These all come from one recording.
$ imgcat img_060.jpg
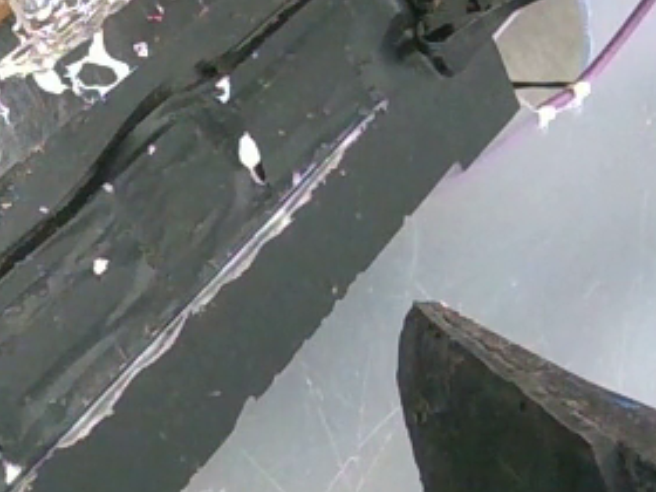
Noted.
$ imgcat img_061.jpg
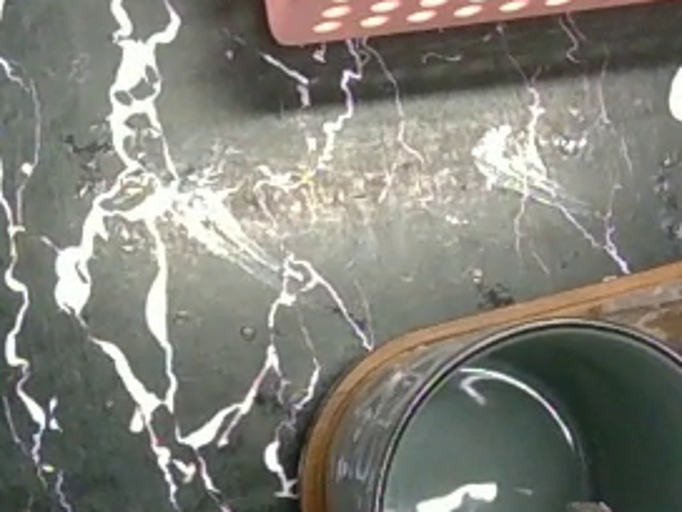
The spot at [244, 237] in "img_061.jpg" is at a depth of 353 millimeters.
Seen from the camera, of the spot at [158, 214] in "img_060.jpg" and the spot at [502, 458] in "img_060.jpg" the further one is the spot at [158, 214] in "img_060.jpg".
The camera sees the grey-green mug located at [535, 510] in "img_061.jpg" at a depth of 319 millimeters.
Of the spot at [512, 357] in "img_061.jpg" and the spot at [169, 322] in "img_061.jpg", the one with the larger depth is the spot at [169, 322] in "img_061.jpg".
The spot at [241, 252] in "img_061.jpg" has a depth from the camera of 352 millimeters.
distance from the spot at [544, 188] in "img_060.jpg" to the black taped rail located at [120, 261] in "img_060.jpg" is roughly 295 millimeters
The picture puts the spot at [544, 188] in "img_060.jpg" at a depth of 605 millimeters.
